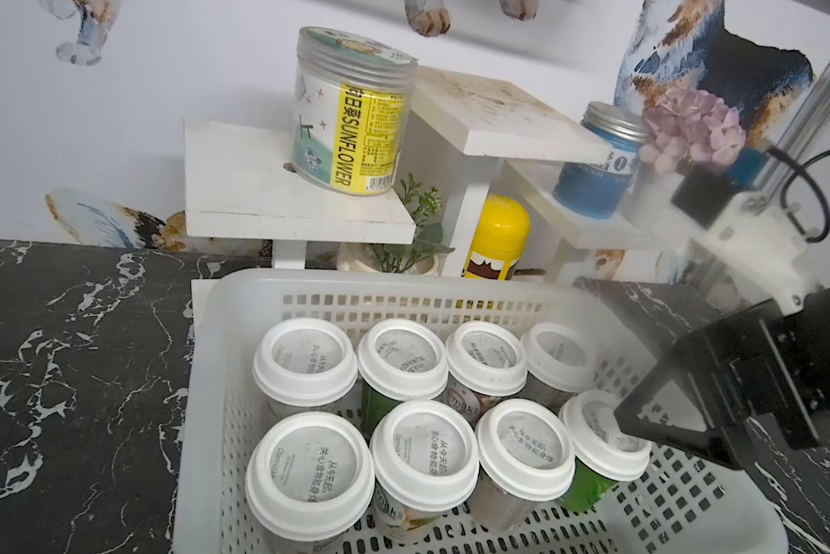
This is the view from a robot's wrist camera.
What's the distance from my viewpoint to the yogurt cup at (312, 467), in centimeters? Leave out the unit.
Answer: 26.7
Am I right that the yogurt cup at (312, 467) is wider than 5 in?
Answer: no
